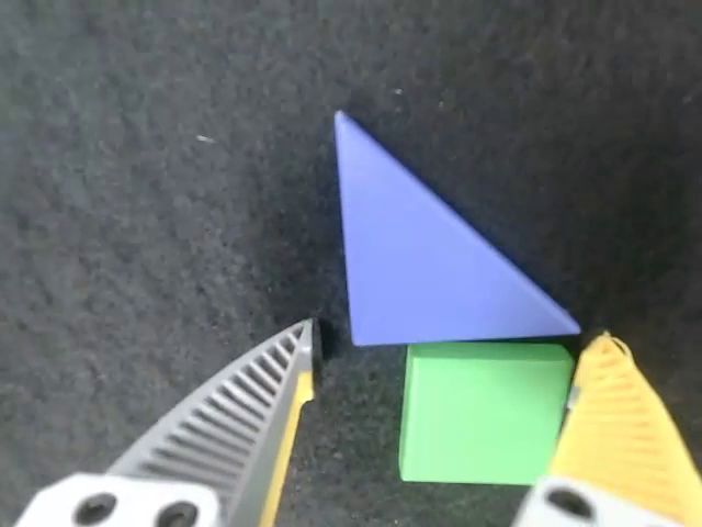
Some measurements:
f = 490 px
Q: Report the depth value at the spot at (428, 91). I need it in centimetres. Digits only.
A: 9.2
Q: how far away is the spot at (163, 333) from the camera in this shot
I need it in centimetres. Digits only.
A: 11.4
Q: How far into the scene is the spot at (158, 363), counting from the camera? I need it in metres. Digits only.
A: 0.117
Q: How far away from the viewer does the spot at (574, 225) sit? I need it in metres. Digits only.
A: 0.101
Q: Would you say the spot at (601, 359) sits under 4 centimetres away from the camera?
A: no
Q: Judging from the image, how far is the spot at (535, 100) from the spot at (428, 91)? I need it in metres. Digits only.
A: 0.020
